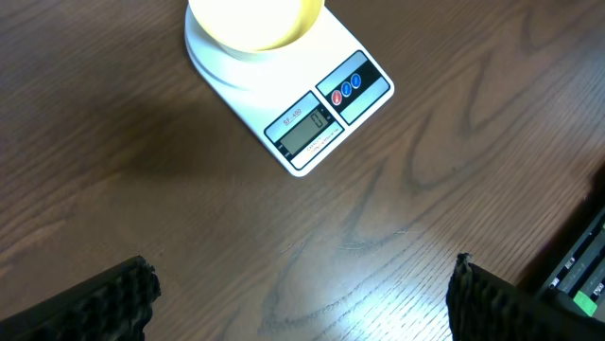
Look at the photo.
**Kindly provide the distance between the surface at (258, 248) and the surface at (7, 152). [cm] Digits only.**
27.2

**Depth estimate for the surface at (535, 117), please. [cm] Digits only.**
36.4

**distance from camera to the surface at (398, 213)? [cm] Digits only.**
33.2

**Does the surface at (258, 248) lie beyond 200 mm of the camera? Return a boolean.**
True

